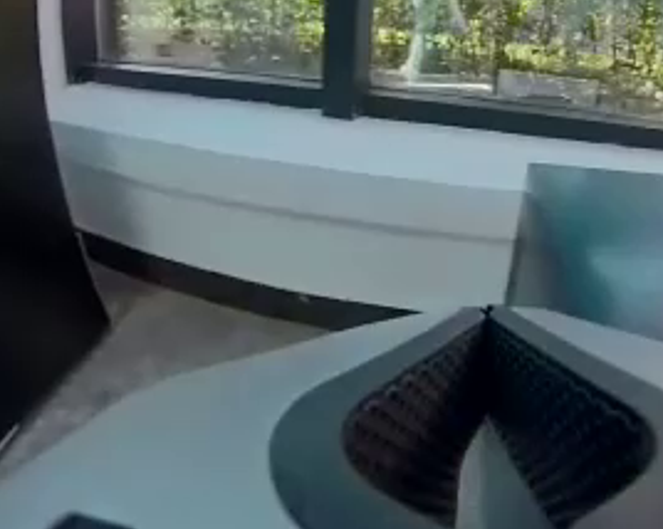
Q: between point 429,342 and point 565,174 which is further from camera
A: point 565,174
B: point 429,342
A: A
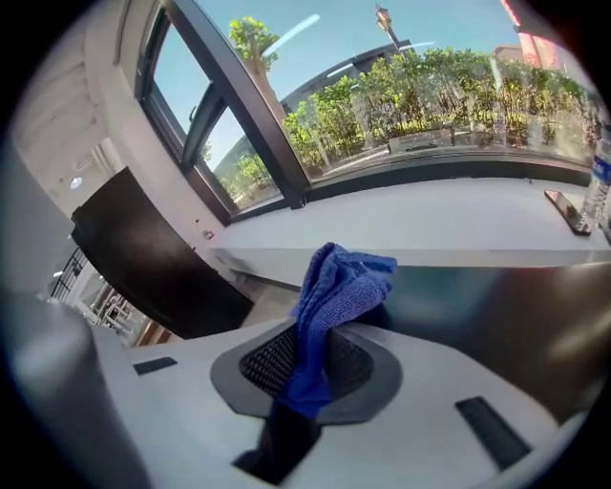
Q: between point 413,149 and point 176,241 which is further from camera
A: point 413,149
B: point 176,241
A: B
